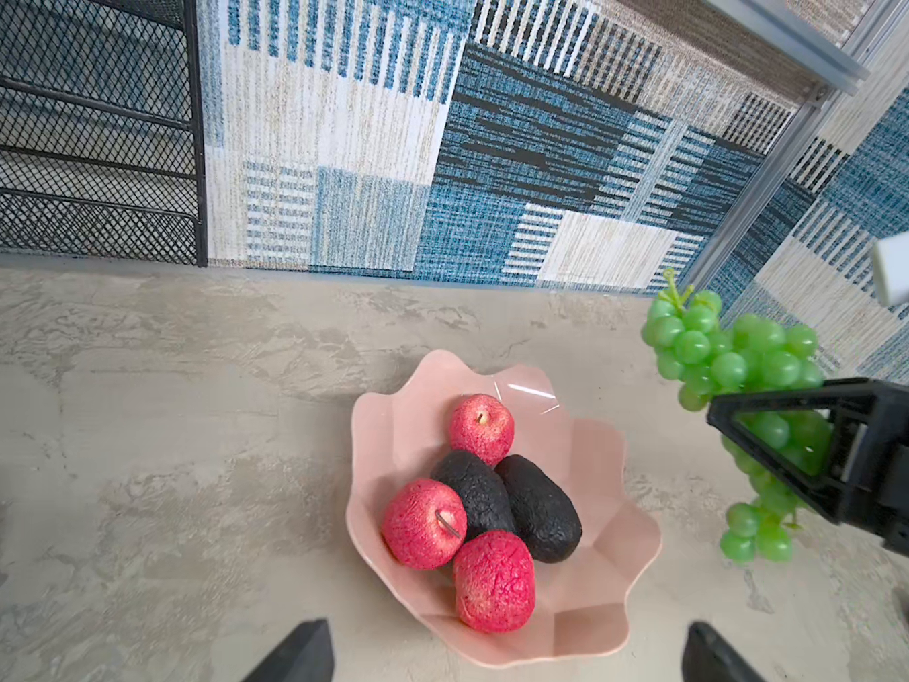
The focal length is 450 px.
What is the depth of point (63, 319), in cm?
36.7
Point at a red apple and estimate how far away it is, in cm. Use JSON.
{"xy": [423, 522], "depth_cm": 27.7}
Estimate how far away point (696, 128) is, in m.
0.65
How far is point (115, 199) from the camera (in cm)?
38.5
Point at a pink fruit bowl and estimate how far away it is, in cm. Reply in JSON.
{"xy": [576, 625], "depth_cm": 30.7}
